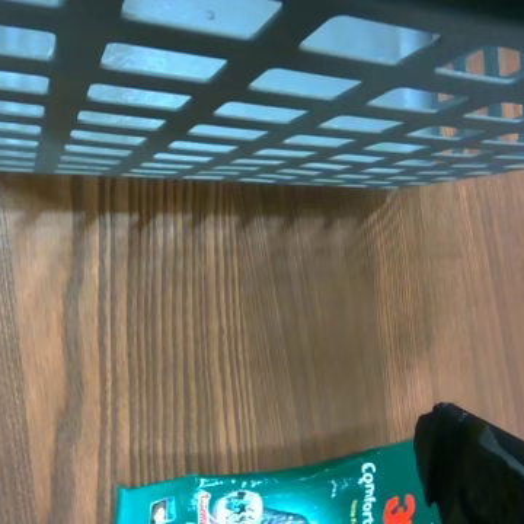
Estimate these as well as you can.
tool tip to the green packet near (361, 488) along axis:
17 centimeters
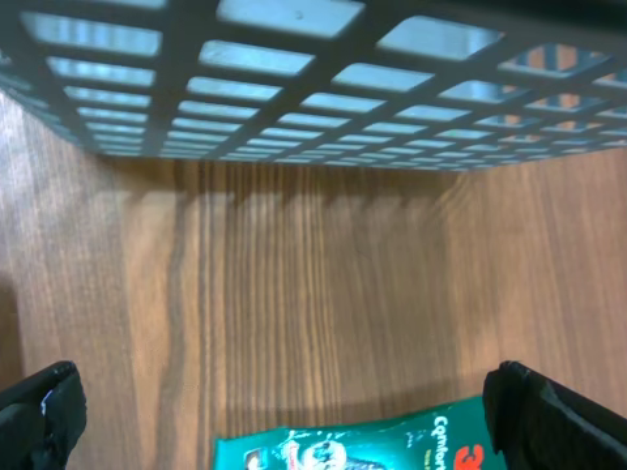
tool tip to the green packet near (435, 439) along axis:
17 centimeters
